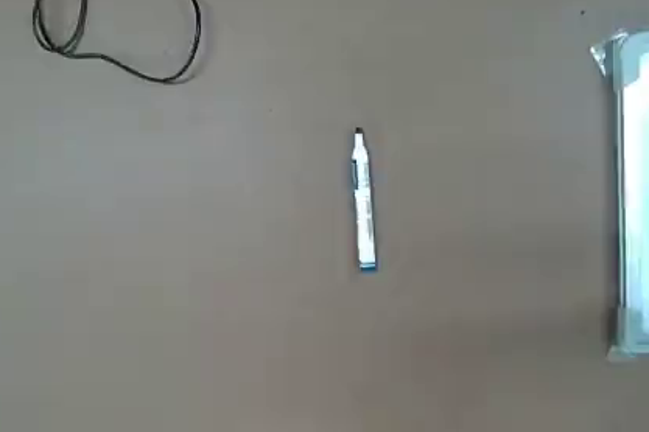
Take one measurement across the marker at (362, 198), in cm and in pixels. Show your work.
Physical size ≈ 13.6 cm
Opposite edges: (358, 128), (368, 270)
Size in pixels = √((368 - 358)² + (270 - 128)²) = 142 px
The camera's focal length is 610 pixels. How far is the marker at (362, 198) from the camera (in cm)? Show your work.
Distance from the camera = focal length · physical size / size in pixels = 610 · 13.6 / 142 = 58.4 cm
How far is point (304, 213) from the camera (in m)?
0.59
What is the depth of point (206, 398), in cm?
62.5
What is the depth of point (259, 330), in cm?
61.1
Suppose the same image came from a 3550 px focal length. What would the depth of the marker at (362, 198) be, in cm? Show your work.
Distance from the camera = focal length · physical size / size in pixels = 3550 · 13.6 / 142 = 340.0 cm
